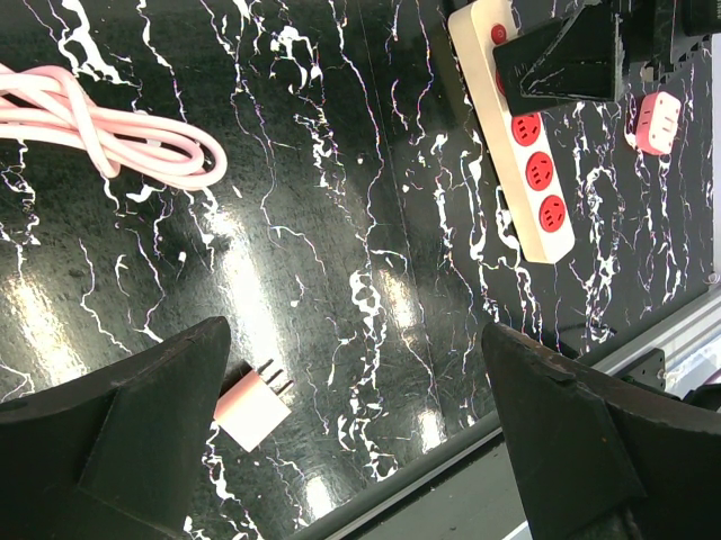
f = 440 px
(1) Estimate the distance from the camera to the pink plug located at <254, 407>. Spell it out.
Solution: Thirty-one centimetres
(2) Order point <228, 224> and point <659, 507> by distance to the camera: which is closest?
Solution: Point <659, 507>
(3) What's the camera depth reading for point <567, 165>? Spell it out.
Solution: Forty-seven centimetres
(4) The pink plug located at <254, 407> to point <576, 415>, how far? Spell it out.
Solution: Twenty-seven centimetres
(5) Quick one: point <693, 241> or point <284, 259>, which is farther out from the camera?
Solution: Point <693, 241>
